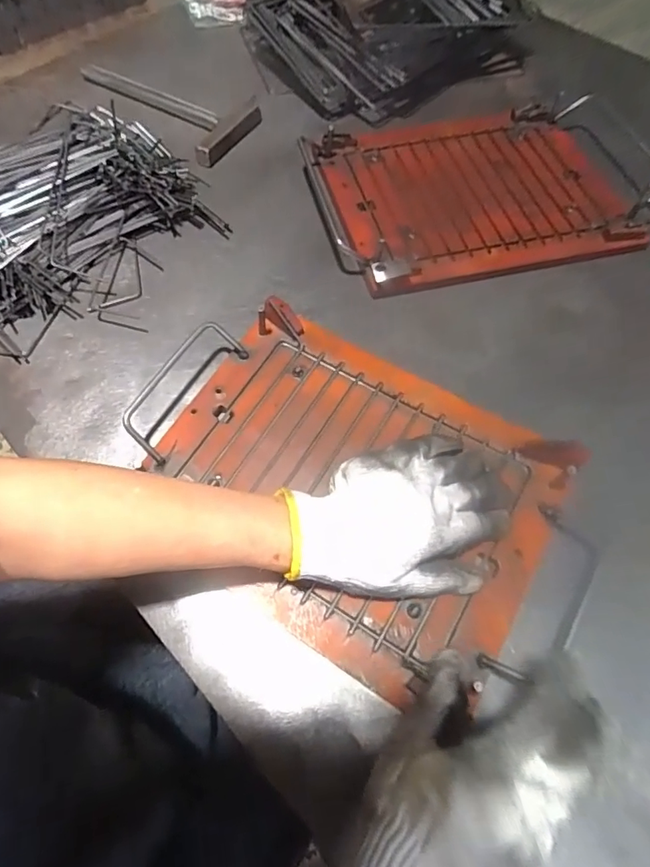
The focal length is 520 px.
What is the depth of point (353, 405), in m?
0.419
